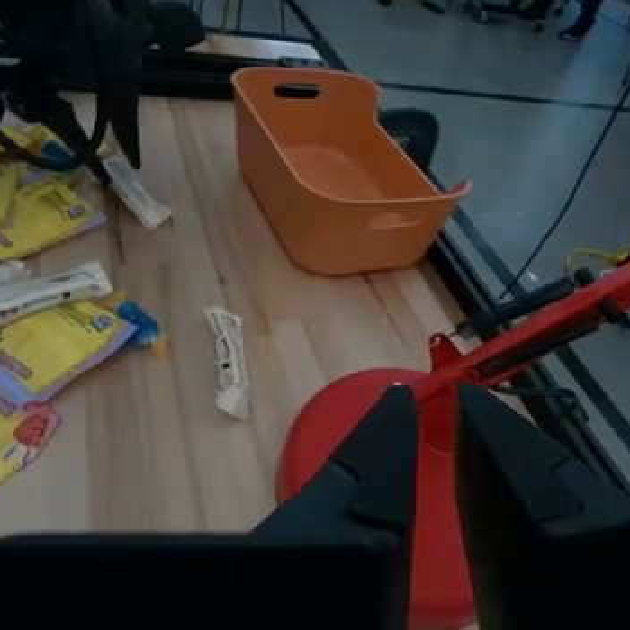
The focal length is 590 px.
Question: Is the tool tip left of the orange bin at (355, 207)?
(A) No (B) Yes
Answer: (A) No

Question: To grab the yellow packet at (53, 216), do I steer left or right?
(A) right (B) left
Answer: (B) left

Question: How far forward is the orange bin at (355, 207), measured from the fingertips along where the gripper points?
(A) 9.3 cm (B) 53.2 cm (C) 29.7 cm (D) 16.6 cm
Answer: (C) 29.7 cm

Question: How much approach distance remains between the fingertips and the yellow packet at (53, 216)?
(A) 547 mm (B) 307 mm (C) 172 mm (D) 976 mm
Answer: (B) 307 mm

